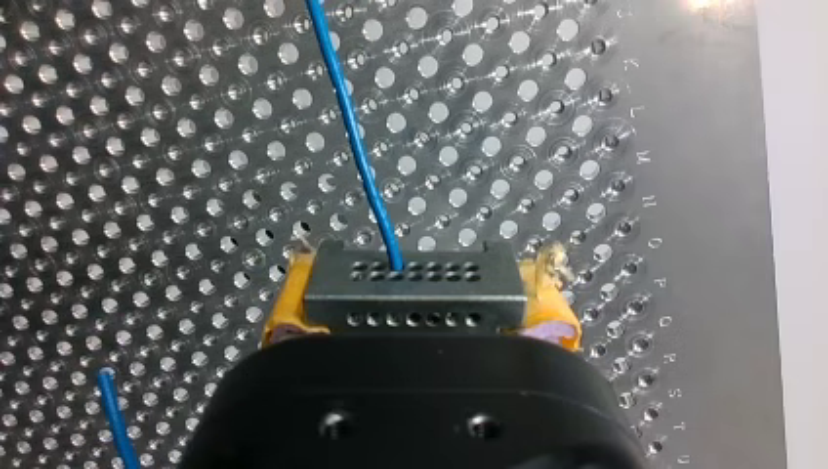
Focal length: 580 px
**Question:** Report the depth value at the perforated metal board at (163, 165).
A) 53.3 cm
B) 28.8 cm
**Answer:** B

